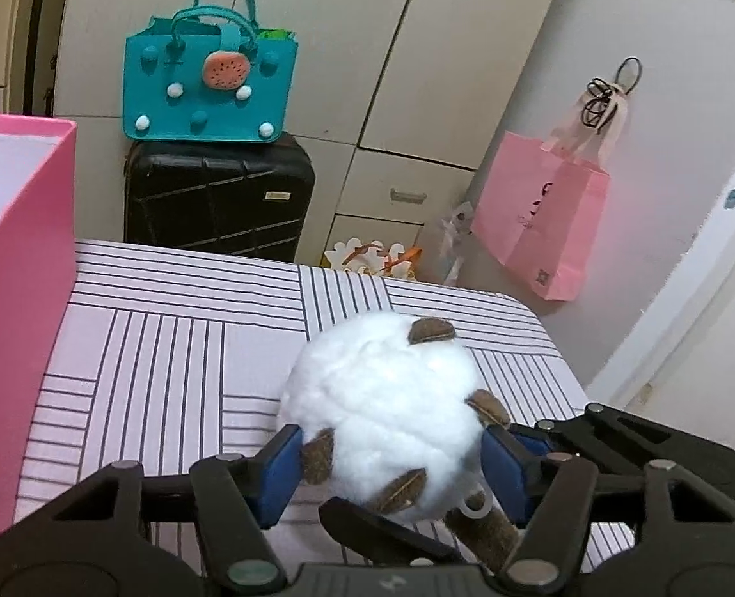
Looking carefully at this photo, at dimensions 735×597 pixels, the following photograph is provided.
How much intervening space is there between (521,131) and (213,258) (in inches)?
38.17

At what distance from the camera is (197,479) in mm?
94

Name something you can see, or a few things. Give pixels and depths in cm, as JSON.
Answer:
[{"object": "round white fluffy toy", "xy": [384, 402], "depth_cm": 14.7}, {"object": "big pink box", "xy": [0, 338], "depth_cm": 15.0}, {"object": "table", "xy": [179, 338], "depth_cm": 27.5}]

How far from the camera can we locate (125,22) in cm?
74.1

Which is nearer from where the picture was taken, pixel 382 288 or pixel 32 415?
pixel 32 415

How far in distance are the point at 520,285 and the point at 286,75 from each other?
64.6cm

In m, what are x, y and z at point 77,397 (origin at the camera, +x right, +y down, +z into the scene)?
(-0.155, 0.050, 0.217)

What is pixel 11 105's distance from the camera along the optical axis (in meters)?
0.839

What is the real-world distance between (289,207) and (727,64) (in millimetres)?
836

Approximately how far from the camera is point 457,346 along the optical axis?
0.166 m

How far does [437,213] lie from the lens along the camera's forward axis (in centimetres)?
128.7

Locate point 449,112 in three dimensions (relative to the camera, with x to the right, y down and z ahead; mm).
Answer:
(195, -456, 1093)

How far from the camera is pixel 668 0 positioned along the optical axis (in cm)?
65.5

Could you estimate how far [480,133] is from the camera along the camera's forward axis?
1.153m

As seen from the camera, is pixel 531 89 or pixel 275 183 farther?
pixel 531 89

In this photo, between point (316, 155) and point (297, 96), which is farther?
point (316, 155)

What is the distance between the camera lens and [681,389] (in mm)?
826

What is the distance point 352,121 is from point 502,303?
755mm
